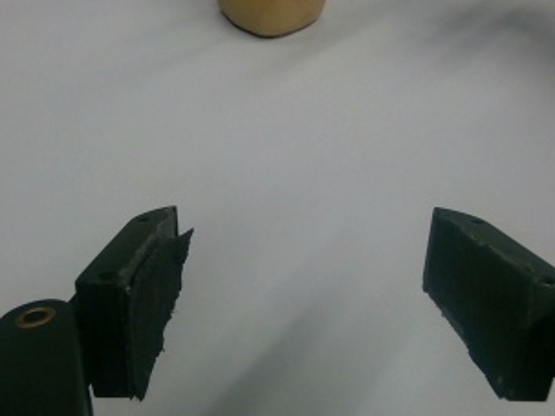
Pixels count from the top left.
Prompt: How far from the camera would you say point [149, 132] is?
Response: 21.6 centimeters

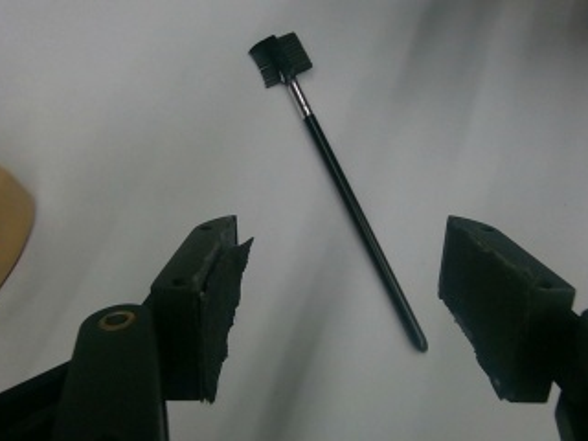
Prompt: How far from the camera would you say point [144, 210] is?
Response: 17.5 centimeters

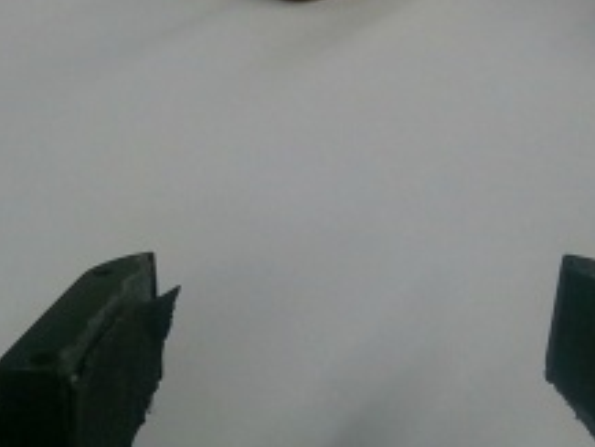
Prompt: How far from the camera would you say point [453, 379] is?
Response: 17.6 centimeters

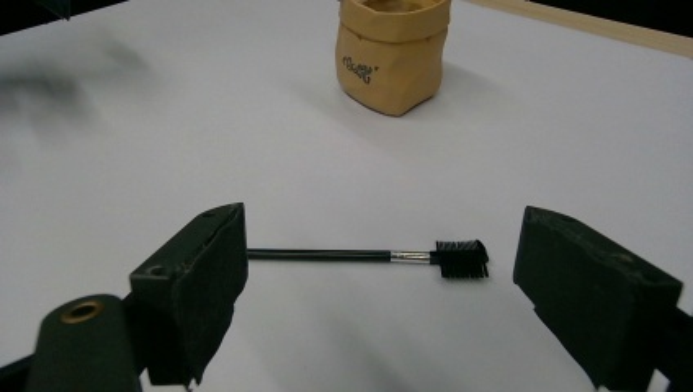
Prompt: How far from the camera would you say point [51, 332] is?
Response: 5.5 centimeters

